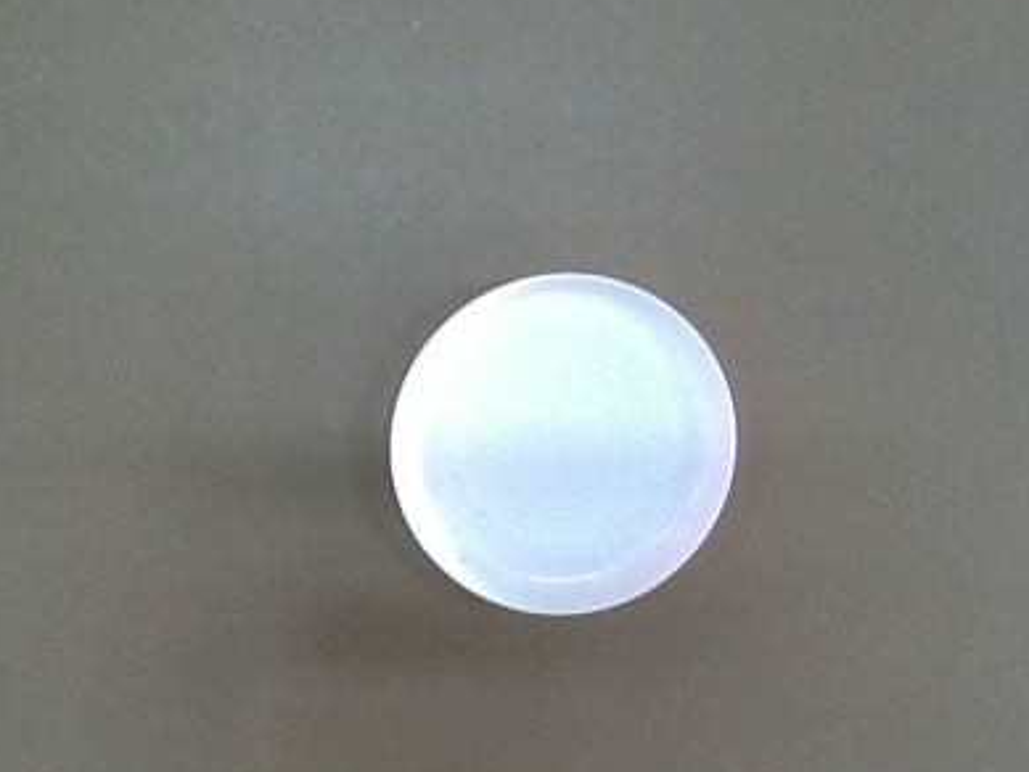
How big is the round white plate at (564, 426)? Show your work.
Physical size ~ 18.3 cm
Opposite edges: (392, 445), (734, 445)
Size in pixels = 734 - 392 = 342 px
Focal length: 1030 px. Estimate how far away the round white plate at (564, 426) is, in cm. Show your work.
Distance from the camera = focal length * physical size / size in pixels = 1030 * 18.3 / 342 = 55.1 cm
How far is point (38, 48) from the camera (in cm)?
51.4
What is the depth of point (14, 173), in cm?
52.7
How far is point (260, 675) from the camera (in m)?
0.59
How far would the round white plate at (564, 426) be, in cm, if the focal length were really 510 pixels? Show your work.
Distance from the camera = focal length * physical size / size in pixels = 510 * 18.3 / 342 = 27.3 cm
